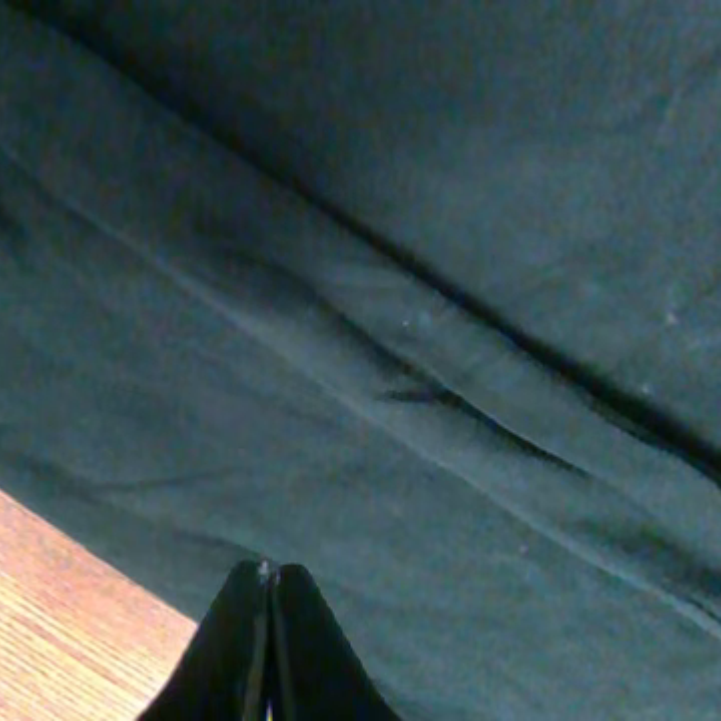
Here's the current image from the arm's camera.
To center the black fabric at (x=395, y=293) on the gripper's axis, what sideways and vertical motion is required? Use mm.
30 millimeters to the right and 22 millimeters up.

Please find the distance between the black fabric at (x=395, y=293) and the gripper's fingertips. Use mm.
81 millimeters.

